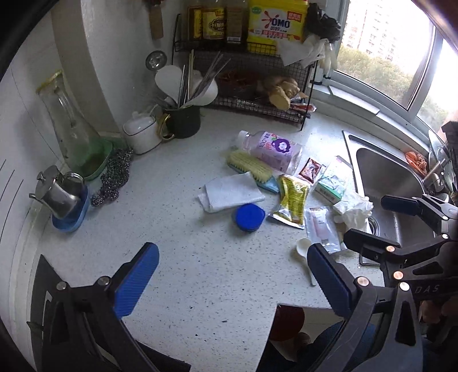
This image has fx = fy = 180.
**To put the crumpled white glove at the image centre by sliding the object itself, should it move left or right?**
left

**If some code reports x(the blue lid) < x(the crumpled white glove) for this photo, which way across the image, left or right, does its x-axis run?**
right

